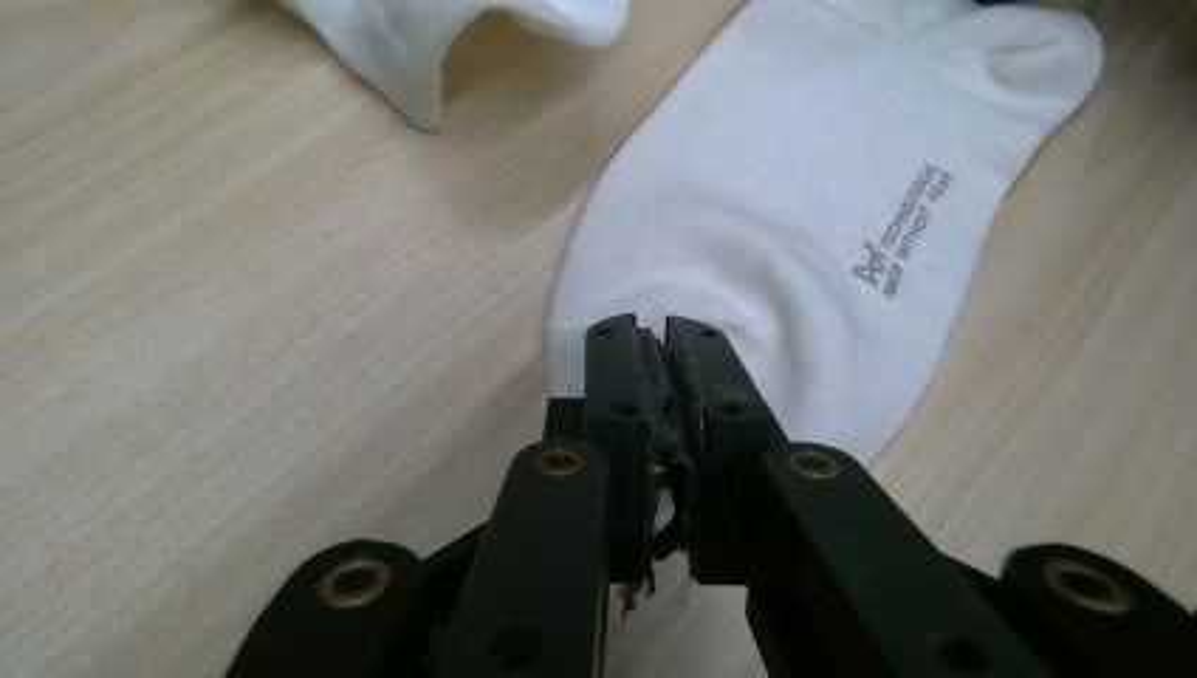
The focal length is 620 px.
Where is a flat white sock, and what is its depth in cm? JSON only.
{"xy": [831, 199], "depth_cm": 14.1}
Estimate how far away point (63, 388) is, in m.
0.098
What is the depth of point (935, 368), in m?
0.131
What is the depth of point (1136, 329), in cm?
14.6
